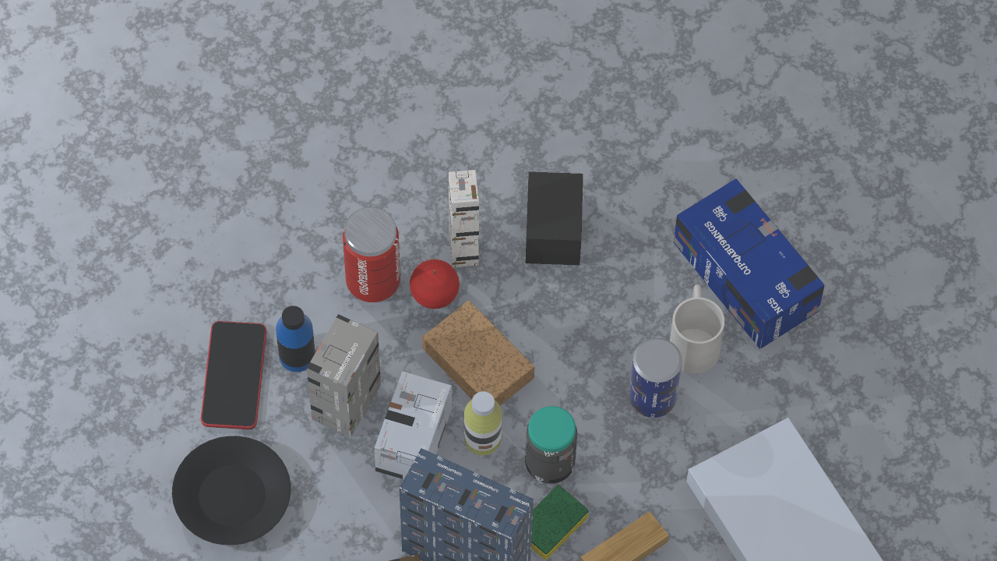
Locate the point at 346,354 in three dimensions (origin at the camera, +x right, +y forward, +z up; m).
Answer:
(-0.201, 4.170, -0.097)

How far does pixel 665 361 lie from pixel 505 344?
23.8 centimetres

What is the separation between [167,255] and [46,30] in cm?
41.7

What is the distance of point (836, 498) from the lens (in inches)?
165.90

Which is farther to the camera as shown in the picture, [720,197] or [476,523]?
[720,197]

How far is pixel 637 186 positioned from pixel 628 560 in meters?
0.58

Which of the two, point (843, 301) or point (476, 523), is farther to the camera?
point (843, 301)

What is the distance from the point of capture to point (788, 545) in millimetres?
4182

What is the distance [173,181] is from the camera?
4.47 m

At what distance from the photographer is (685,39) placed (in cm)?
459.0

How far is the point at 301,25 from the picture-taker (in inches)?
180.87

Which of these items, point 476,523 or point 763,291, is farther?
point 763,291

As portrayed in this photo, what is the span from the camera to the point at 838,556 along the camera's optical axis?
417.6 cm

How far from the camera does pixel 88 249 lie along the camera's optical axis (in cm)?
442.2

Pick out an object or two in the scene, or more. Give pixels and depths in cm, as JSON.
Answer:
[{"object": "can", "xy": [655, 377], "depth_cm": 420.5}, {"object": "box", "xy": [748, 263], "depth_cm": 432.8}]

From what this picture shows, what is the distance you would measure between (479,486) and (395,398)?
257 millimetres

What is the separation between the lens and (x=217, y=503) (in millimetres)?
4244

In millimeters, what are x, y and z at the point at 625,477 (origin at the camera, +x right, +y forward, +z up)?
(173, 4272, -267)
